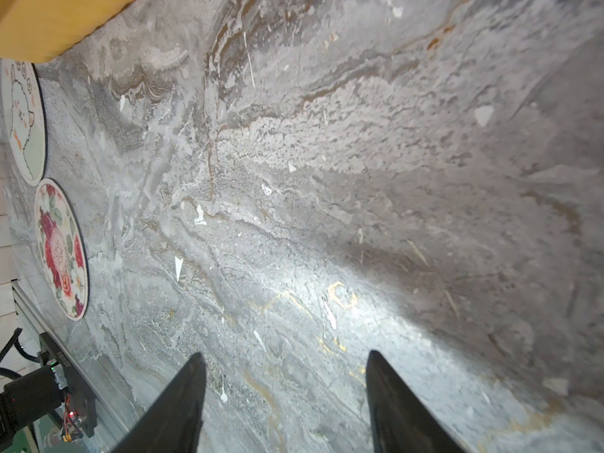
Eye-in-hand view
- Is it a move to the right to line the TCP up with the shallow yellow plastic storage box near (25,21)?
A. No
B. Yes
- A. No
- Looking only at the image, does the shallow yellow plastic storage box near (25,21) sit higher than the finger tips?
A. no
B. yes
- B. yes
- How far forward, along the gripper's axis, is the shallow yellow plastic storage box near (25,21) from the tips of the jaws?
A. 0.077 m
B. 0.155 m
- B. 0.155 m
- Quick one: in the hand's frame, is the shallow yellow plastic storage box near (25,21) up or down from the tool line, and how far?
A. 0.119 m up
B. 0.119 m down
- A. 0.119 m up
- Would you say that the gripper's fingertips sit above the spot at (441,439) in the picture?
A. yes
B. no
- A. yes
